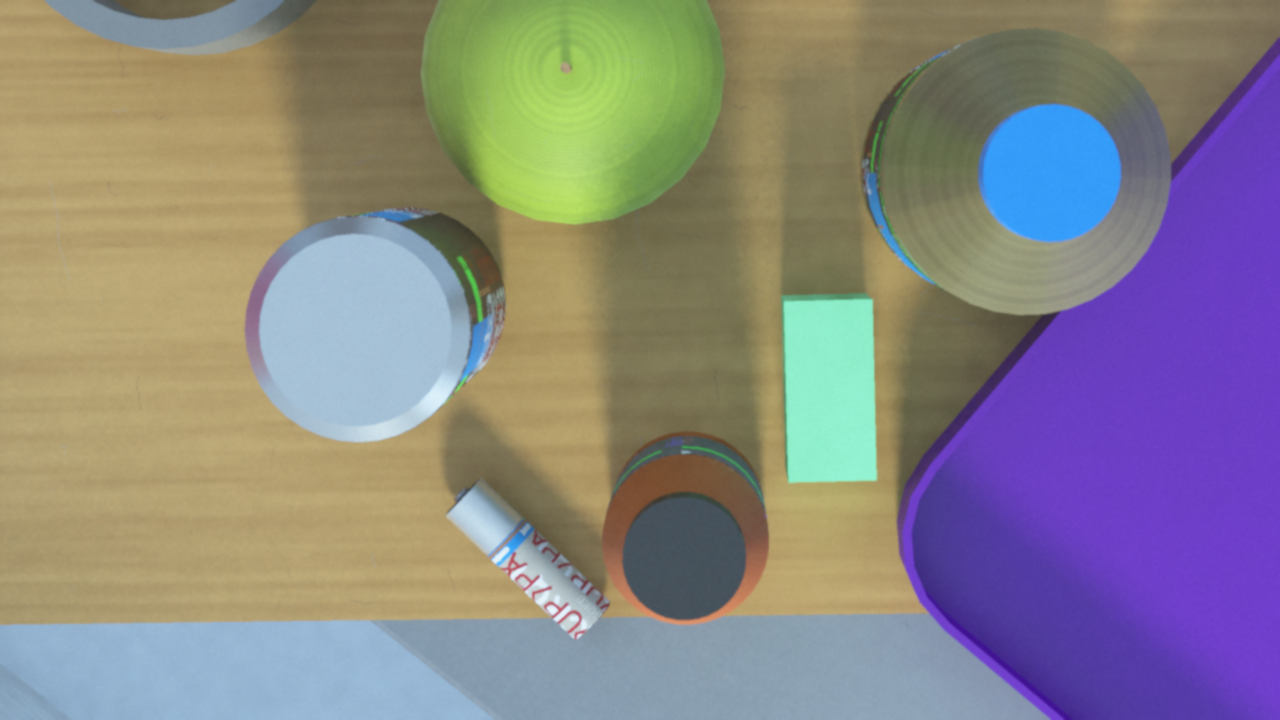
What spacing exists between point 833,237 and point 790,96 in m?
0.040

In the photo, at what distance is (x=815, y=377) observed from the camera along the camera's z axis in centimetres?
81.8

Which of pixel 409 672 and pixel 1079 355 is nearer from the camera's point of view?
pixel 1079 355

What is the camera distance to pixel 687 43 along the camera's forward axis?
78.8cm

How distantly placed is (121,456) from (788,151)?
203mm

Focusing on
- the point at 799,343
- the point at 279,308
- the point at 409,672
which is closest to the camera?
the point at 279,308

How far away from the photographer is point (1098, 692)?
855 mm

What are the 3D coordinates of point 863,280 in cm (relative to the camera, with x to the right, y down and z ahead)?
(6.1, -2.2, 85.2)

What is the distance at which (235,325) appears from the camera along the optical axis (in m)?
0.857

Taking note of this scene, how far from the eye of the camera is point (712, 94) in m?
0.798

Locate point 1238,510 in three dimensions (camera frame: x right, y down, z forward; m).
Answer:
(0.164, 0.041, 0.850)

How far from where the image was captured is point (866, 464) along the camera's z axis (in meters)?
0.819

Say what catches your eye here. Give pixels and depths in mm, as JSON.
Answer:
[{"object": "can", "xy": [373, 321], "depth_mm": 721}, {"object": "bottle", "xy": [1018, 171], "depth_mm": 676}]

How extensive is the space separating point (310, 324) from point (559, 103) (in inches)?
3.85

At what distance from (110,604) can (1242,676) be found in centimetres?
31.4

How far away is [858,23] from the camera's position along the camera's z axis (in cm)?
84.7

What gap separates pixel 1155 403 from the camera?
0.849 m
